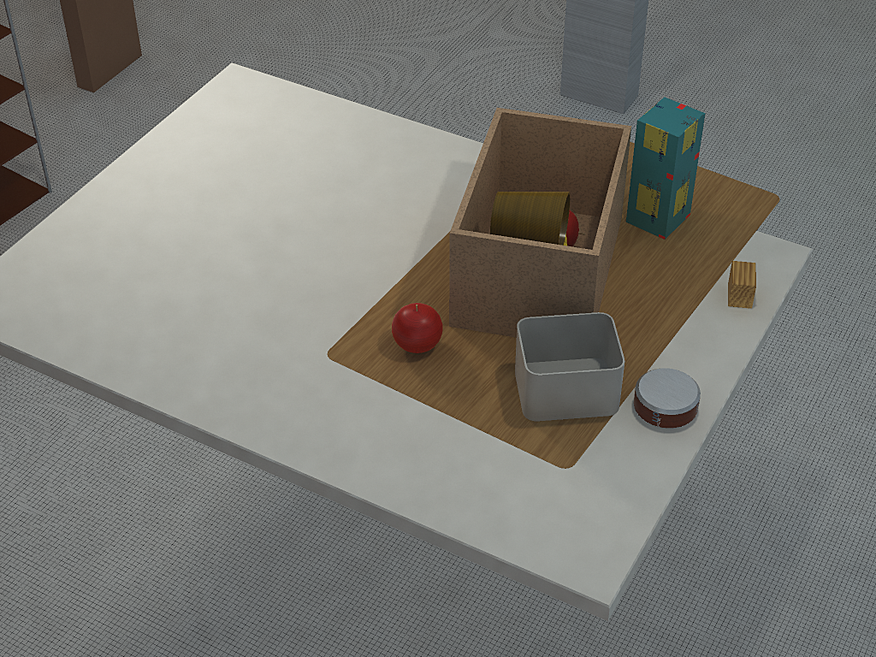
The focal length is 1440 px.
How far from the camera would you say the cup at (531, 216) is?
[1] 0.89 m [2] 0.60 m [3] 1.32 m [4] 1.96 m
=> [4] 1.96 m
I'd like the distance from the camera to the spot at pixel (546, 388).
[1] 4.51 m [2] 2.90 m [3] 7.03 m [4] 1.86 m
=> [4] 1.86 m
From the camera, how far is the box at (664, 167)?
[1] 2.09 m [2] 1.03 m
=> [1] 2.09 m
